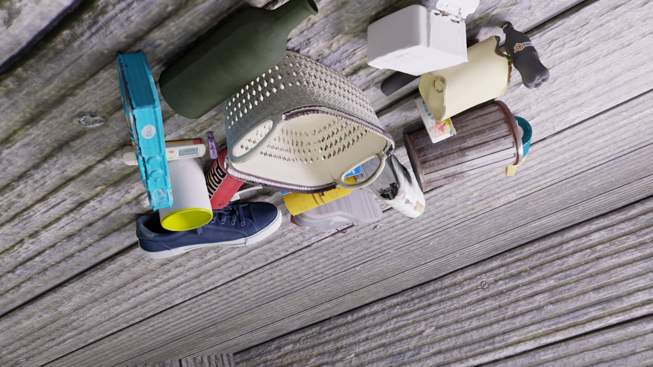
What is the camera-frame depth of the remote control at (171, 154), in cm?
73.9
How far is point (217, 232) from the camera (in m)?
0.882
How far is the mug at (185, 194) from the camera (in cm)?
78.0
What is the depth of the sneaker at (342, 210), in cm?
110.8
